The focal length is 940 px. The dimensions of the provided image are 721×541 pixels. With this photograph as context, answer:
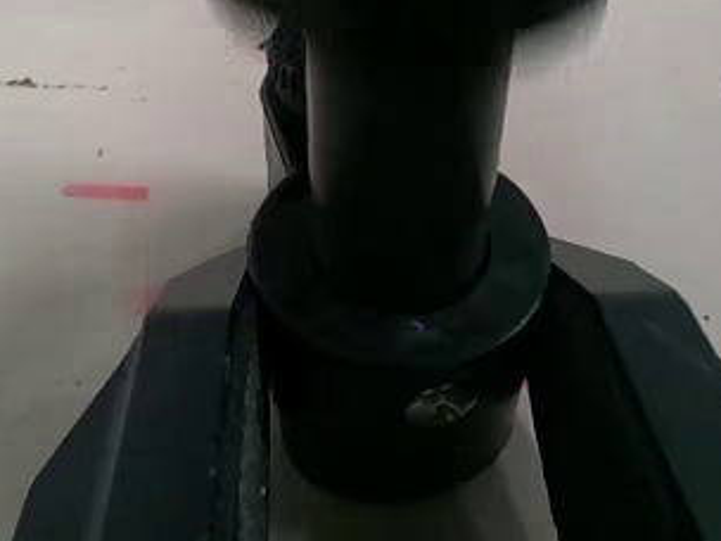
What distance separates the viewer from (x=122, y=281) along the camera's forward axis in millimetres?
114

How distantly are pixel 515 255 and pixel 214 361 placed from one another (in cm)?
2.9

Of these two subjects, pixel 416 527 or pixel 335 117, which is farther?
pixel 416 527

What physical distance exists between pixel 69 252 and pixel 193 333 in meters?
0.047

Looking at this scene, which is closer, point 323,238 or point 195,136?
point 323,238

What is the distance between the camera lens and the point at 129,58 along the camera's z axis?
0.456 feet

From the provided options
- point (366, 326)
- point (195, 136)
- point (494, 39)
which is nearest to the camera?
point (494, 39)

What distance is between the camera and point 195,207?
0.402ft

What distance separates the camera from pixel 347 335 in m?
0.079

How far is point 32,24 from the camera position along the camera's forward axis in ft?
0.466

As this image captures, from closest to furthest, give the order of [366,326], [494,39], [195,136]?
[494,39]
[366,326]
[195,136]

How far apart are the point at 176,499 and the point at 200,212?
66mm

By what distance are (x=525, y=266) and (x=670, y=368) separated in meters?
0.017

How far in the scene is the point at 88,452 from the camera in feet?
0.217

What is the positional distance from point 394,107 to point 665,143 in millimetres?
85

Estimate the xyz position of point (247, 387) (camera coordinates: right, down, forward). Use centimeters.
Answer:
(-0.9, 0.9, 7.3)

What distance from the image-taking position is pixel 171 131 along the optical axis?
131 mm

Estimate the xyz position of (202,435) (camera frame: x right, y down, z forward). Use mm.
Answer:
(-11, 11, 65)

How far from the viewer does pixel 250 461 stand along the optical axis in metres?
0.071

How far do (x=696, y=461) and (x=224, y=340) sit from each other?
0.035 meters

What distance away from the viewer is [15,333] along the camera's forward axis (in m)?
0.108

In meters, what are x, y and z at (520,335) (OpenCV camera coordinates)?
(0.013, 0.005, 0.080)

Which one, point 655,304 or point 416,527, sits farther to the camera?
point 416,527
